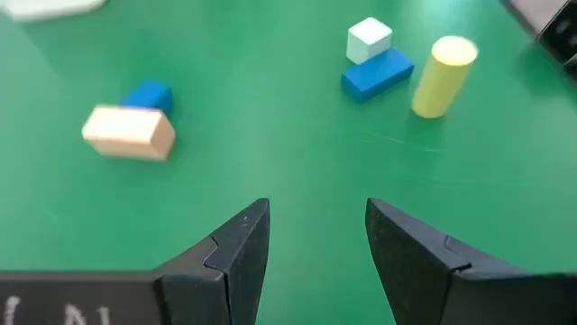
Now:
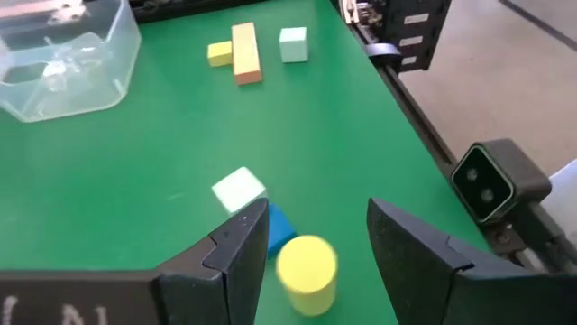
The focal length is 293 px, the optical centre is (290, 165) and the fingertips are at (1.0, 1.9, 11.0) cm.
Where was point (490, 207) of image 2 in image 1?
[574, 49]
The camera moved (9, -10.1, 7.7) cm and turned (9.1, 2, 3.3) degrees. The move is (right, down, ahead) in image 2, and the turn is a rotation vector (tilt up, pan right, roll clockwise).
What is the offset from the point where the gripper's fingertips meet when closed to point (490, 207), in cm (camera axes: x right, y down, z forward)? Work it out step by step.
Match in image 1: (574, 49)
Lens distortion: small
Corrected for the turn = (574, 49) rotated by (-9.1, -2, -3.3) degrees = (536, 88)
Disparity in y = 88 − 207 = -119 px
Pixels from centre = 88 − 165 = -77 px
Depth = (focal length × move down − pixels from centre × move ahead) ÷ disparity = (293 × (-10.1) − (-77) × 7.7) ÷ (-119) = (-2959.3 − (-592.9)) ÷ (-119) = -2366.4 ÷ (-119) = 19.9 cm
Right of the camera ≈ 13.8 cm
Down from the camera ≈ 2.9 cm
Offset = (right, down, depth) − fingertips = (13.8, 2.9, 19.9) − (1.0, 1.9, 11.0) = (12.8, 1.0, 8.9) cm
Between the fingers? no
